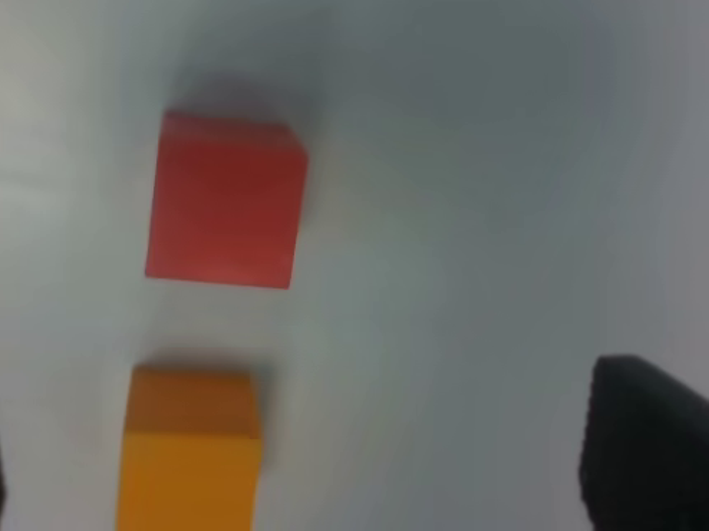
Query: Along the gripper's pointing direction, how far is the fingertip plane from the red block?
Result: 0.118 m
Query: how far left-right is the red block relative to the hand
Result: left 0.006 m
